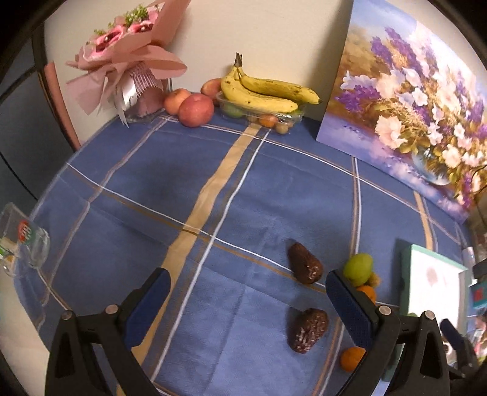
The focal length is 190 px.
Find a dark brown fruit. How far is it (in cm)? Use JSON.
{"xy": [305, 267], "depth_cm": 20.1}
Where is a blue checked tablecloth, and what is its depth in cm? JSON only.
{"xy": [152, 189], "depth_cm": 26.5}
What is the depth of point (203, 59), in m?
0.350
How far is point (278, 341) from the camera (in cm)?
17.6
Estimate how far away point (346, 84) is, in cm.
25.4
